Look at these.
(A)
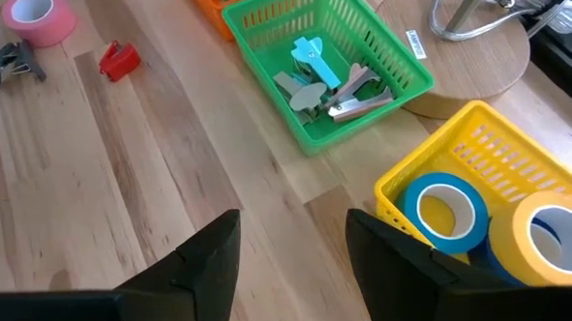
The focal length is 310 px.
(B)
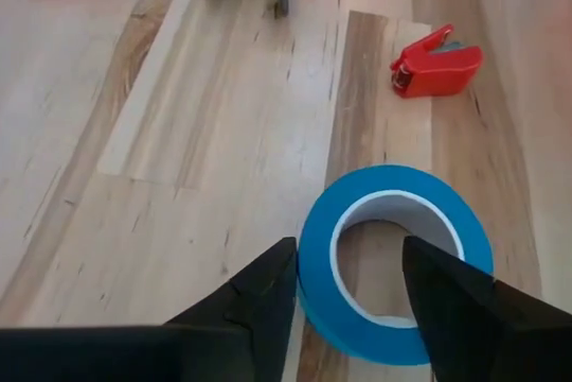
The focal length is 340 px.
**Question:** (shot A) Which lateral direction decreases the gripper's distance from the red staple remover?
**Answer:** left

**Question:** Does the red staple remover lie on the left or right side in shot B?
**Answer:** right

